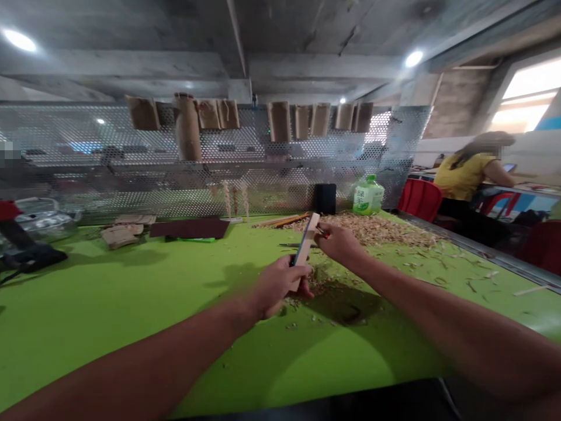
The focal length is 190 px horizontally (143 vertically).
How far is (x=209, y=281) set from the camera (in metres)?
0.39

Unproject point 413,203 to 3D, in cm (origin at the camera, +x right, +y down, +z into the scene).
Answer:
(118.4, -7.8, 164.6)

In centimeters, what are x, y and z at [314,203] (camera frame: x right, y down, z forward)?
(14.3, -4.0, 76.8)

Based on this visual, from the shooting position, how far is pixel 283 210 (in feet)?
2.65

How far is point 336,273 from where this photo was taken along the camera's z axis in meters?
0.40

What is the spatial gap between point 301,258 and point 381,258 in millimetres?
248

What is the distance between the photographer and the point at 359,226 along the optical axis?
62.2 cm

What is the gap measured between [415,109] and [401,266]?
706mm

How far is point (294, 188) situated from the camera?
0.79 m

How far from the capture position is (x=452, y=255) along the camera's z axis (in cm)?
46.1

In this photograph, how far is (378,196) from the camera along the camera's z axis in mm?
697

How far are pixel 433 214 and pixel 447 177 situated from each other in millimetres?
417

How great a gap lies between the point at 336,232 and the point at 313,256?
15.1cm

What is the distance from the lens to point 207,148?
7104 millimetres

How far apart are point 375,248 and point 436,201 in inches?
55.30

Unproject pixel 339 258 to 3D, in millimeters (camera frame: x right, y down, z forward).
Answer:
(109, 118, 338)

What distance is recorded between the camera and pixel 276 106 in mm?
571

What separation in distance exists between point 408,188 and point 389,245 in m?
1.50

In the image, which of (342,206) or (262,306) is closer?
(262,306)
